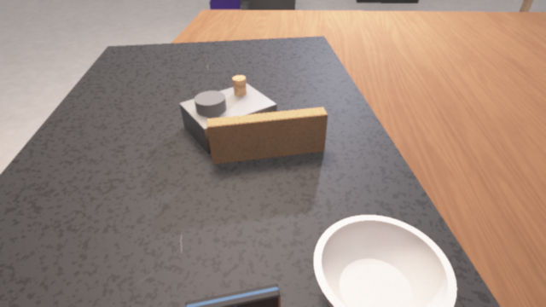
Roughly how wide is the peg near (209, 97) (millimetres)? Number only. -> 32
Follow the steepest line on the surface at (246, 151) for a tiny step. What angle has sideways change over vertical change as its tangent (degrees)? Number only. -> 0
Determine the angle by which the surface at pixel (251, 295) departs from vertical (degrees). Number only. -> 89
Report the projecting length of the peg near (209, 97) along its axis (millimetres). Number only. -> 14
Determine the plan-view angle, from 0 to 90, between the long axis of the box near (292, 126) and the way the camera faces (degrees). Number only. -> 81
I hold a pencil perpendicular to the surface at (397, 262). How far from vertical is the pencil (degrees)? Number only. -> 48
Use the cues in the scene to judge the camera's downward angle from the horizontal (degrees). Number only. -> 37
